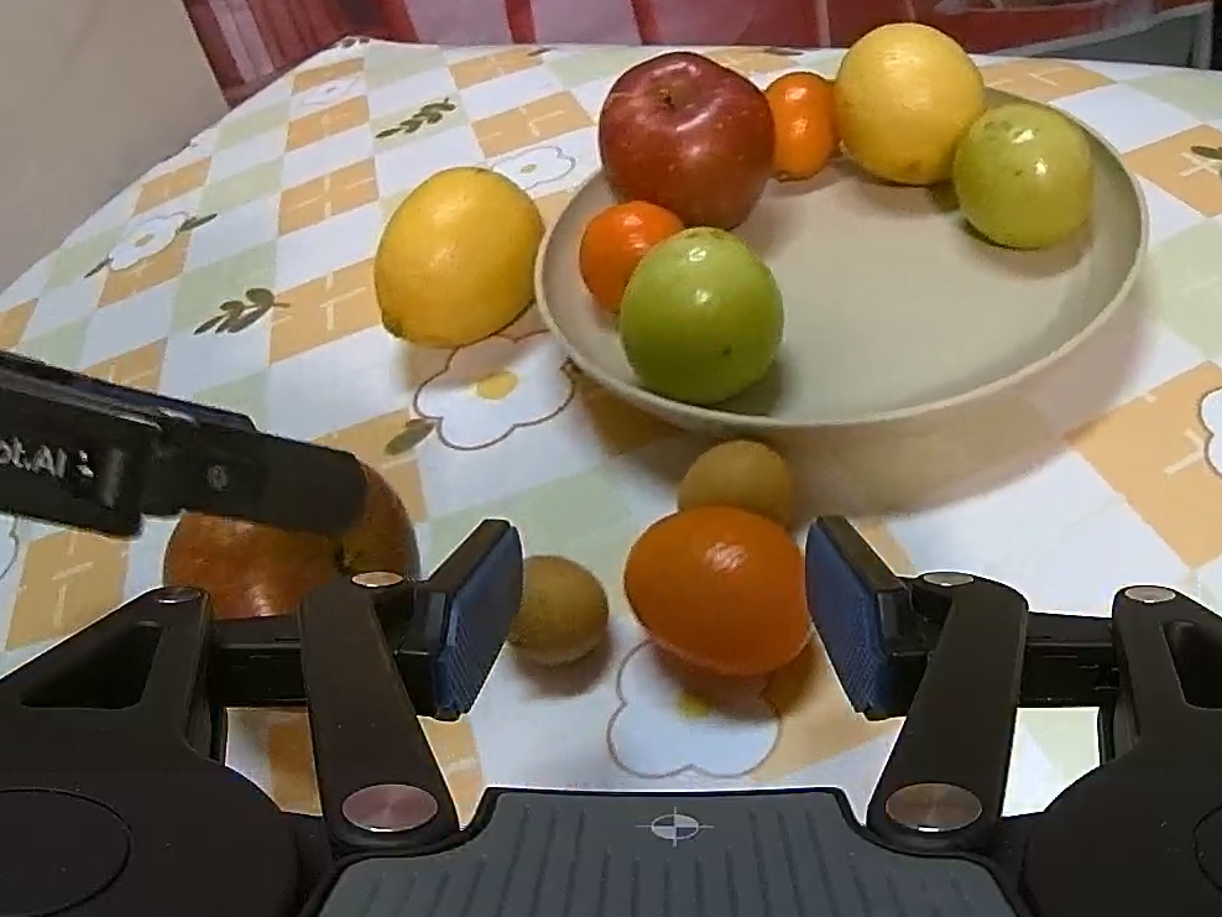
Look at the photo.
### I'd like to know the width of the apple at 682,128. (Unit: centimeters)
6.1

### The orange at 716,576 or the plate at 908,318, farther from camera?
plate

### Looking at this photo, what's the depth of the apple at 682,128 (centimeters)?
29.5

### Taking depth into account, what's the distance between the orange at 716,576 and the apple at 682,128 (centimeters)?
16.1

